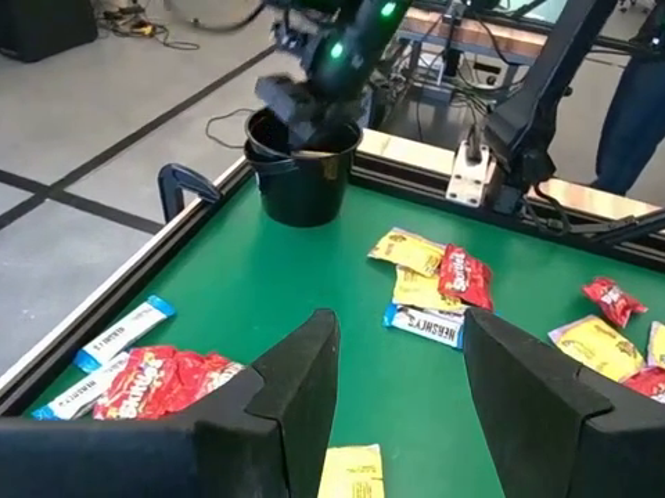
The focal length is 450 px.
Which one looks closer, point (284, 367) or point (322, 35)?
point (284, 367)

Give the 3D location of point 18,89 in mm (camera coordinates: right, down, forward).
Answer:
(-1824, -933, 2749)

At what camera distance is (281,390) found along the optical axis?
0.07 m

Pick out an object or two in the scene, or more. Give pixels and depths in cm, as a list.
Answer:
- yellow packet (352,469): 36.3 cm

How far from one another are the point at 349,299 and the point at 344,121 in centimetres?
20.2

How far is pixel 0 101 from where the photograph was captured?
2.62m

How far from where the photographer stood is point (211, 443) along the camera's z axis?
0.04 metres

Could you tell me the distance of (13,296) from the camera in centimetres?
157.7

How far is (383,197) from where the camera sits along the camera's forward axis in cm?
66.4

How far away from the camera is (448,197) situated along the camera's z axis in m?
0.64

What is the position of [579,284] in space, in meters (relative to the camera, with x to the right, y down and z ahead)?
(0.318, 0.045, 0.552)

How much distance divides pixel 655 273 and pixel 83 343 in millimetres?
692

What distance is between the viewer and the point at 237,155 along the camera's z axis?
237.9 centimetres

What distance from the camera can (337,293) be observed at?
516 millimetres

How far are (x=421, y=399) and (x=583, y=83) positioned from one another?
3.69m

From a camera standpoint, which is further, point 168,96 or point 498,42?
point 168,96

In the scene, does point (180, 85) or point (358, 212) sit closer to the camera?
point (358, 212)

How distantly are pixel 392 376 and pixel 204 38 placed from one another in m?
3.80
